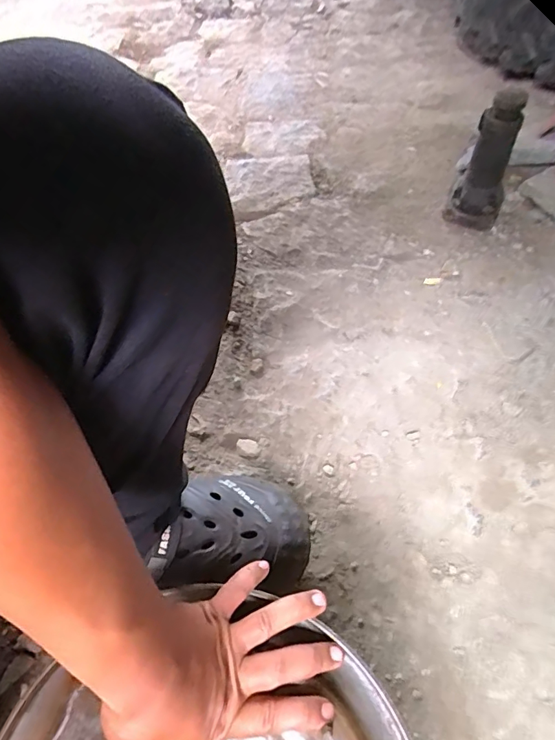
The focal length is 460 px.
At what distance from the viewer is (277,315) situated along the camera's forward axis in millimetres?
675

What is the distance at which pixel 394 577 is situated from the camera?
0.485 meters

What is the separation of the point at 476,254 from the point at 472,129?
40.3 cm

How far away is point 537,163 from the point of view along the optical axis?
0.842m

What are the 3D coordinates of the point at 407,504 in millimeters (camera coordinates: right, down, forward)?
(149, 155, 526)

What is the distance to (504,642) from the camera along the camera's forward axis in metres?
0.445

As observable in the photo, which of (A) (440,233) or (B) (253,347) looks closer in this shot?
(B) (253,347)

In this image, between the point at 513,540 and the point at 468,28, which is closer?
the point at 513,540

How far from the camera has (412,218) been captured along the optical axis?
821mm

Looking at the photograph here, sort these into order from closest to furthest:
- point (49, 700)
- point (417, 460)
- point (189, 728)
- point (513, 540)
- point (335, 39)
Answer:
point (189, 728), point (49, 700), point (513, 540), point (417, 460), point (335, 39)

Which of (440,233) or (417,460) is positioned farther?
(440,233)

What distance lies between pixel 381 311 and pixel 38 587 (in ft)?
1.930

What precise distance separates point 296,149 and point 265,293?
42.0 cm

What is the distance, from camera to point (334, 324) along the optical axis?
2.213 feet

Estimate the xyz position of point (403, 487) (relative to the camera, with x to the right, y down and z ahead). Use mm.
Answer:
(149, 138, 538)

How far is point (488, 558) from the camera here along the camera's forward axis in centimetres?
48.9

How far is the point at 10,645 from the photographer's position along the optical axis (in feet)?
1.494

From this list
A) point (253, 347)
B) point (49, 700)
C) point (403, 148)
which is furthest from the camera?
point (403, 148)

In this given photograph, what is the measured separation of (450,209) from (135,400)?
72.7 centimetres

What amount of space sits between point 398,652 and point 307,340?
39.1cm

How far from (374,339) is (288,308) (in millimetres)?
133

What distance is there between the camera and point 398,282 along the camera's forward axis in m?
0.714

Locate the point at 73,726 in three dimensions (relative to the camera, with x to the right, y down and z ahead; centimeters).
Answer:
(-14.4, 25.1, 32.2)
